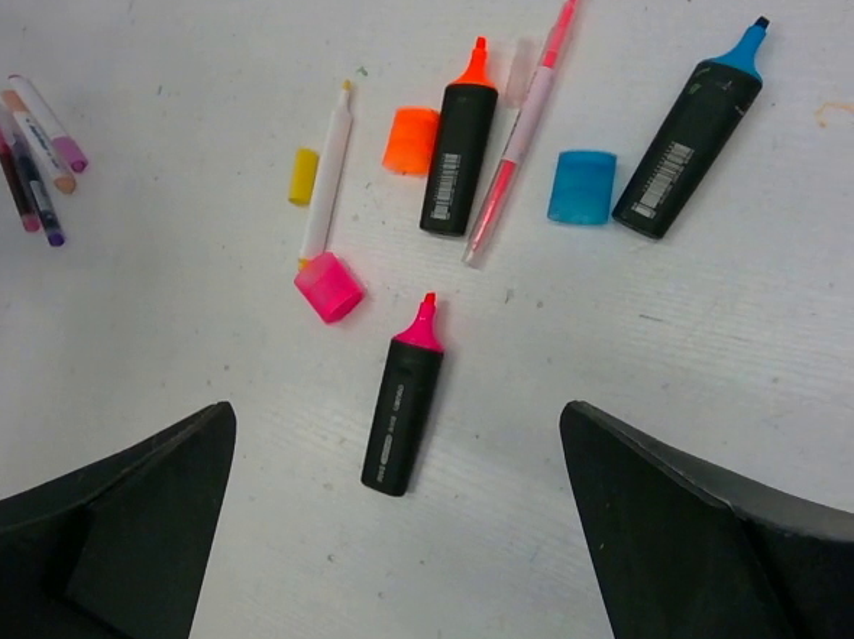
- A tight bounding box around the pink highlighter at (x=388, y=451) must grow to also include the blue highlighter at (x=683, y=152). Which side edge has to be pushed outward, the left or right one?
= right
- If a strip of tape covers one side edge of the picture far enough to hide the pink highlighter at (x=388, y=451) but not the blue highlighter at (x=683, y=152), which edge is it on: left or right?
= left
